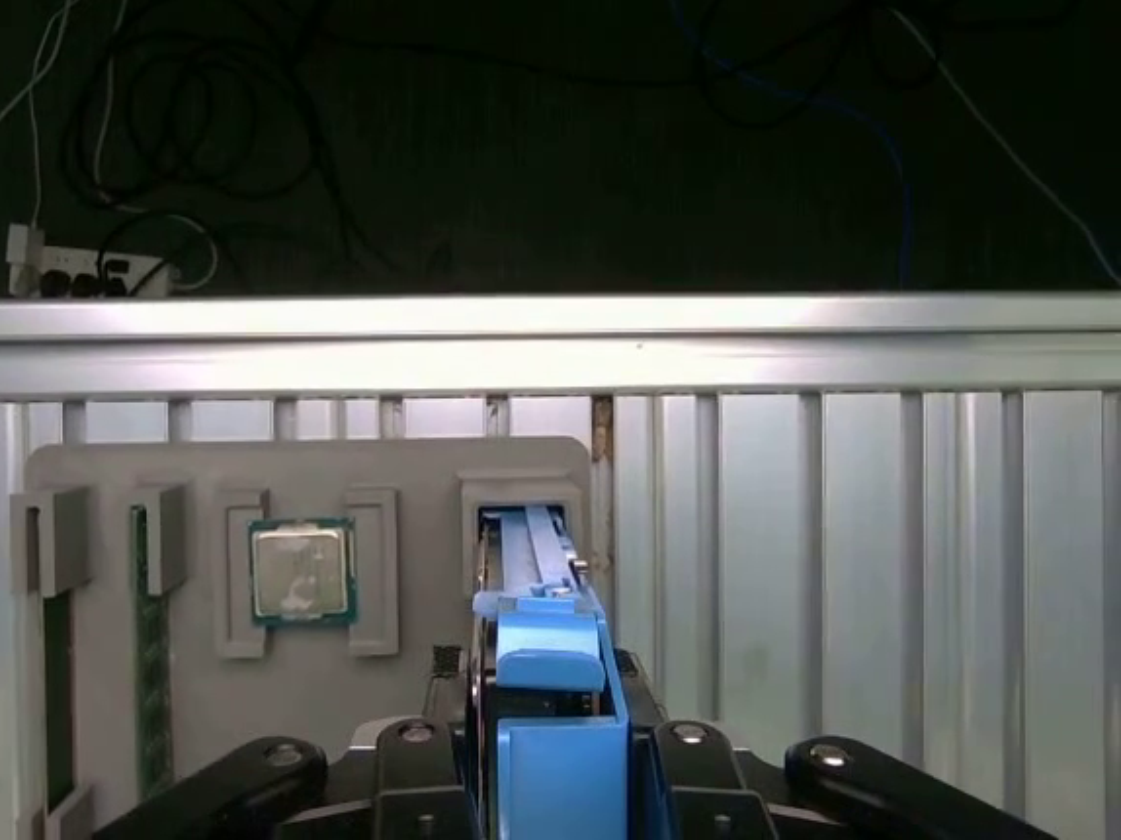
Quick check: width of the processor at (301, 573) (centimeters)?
3.6 centimeters
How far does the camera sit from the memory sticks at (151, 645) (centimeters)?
26.8 centimeters
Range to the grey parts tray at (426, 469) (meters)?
0.286 meters
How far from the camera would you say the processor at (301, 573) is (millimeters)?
272 millimeters
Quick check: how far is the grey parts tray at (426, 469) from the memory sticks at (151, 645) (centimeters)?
11.4 centimeters
